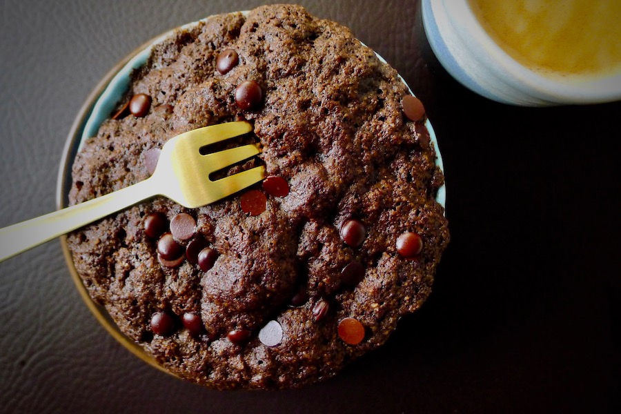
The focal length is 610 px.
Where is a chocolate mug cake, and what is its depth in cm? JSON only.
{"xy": [277, 231], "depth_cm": 15.7}
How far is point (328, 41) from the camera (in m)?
0.165
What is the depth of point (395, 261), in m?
0.163
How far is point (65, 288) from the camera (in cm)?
20.6
